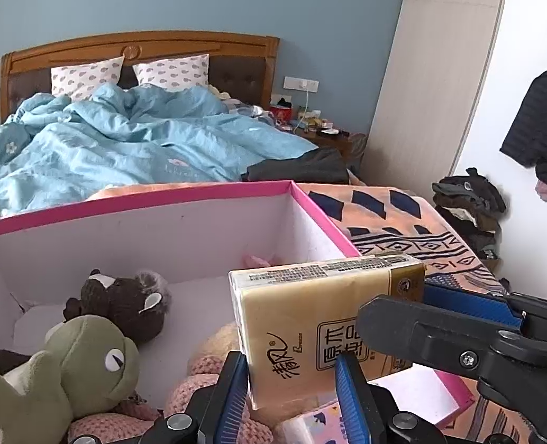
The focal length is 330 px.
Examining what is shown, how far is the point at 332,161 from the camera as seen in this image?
2.617 feet

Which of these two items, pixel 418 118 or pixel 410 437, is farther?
pixel 418 118

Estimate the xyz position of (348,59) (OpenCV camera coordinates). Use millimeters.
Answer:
(497, -1169, 2060)

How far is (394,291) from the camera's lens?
0.114 meters

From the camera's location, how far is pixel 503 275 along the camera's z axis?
134.8cm

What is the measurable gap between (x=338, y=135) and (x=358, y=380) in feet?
6.700

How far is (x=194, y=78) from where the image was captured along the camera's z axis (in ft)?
5.415

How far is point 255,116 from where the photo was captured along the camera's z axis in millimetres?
1507

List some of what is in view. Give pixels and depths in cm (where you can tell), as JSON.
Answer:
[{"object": "green plush", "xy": [79, 371], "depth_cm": 14.4}, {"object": "pink knitted toy", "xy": [194, 383]}, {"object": "brown plush", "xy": [122, 296], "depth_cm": 22.0}, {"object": "pink box", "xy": [132, 212], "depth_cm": 25.2}, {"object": "tissue pack", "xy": [318, 322], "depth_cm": 10.9}]

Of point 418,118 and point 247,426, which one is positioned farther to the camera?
point 418,118

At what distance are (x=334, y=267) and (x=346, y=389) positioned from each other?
0.046m

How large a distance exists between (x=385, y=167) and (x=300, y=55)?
996 mm

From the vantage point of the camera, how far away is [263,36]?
184.9 cm

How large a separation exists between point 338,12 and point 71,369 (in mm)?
2358

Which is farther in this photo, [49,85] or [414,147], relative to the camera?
[414,147]

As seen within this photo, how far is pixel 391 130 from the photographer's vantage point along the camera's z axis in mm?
2165

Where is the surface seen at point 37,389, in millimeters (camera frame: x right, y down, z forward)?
(-124, 78, 118)

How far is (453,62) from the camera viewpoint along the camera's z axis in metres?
1.566
